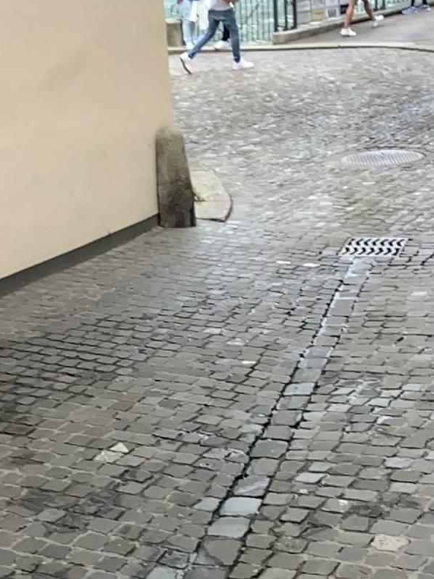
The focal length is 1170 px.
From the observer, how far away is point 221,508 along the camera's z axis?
12.7ft

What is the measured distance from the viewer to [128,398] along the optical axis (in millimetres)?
4930

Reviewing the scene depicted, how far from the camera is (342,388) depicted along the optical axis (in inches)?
194

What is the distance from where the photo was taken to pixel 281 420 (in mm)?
4614

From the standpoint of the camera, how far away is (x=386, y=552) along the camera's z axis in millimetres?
3491

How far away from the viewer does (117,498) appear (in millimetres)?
3999
